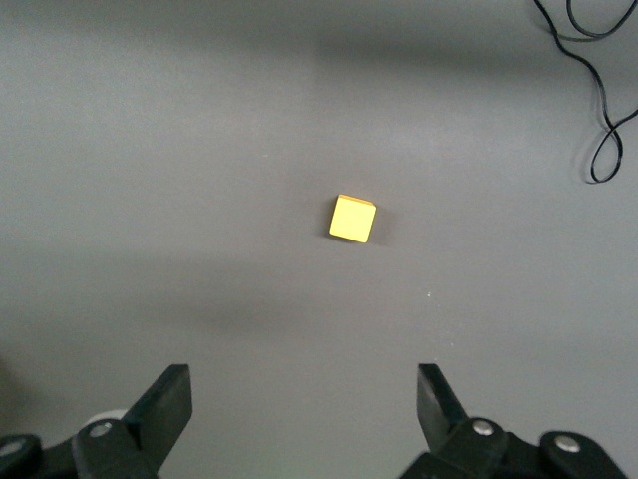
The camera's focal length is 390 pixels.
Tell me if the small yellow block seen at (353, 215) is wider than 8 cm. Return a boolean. false
